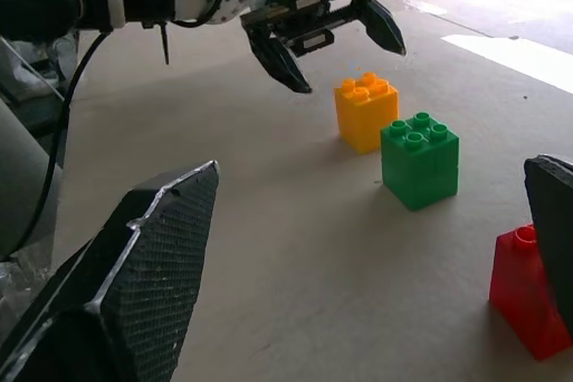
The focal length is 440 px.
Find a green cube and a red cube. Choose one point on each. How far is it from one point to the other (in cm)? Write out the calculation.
Green cube: pixel (420, 149), depth ≈ 23.1 cm
Red cube: pixel (522, 292), depth ≈ 16.5 cm
Difference across the image ≈ 5.6 cm
Depth difference = 23.1 - 16.5 = 6.6 cm
Distance = √(difference across the image² + depth difference²) = √(5.6² + 6.6²) = 8.7 cm
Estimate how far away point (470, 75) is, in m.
0.374
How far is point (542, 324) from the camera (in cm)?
15.8
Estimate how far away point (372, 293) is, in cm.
19.9
